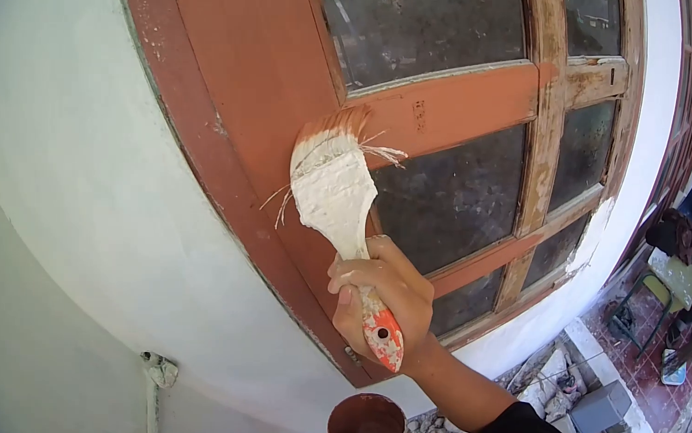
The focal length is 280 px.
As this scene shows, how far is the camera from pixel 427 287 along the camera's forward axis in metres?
0.211

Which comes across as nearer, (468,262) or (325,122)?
(325,122)

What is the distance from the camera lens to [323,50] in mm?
192

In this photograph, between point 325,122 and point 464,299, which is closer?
point 325,122

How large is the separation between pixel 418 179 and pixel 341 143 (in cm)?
12.4

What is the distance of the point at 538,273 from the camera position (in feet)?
1.830

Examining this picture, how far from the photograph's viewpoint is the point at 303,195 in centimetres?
22.3

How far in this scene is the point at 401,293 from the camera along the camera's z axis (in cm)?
18.4

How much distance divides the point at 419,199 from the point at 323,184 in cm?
14.7

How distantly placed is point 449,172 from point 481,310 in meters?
0.411

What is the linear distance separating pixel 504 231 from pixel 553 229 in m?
0.141

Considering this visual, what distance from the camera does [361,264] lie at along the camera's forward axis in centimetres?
18.5

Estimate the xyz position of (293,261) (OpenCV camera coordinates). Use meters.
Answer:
(-0.061, 0.052, 0.320)

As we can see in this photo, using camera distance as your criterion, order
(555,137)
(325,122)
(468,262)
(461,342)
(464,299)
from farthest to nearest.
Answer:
(461,342), (464,299), (468,262), (555,137), (325,122)

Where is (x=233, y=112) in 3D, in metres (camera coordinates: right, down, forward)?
(-0.092, -0.083, 0.206)

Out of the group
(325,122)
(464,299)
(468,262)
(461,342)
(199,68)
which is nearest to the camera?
(199,68)

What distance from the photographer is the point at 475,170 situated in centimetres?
31.8

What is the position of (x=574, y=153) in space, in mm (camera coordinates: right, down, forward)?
(382, -102, 351)

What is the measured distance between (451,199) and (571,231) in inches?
16.29

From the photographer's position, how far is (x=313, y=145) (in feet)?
0.742

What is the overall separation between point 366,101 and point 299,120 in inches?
2.32

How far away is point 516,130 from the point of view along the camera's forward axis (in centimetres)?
29.8

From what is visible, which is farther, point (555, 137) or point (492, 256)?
point (492, 256)
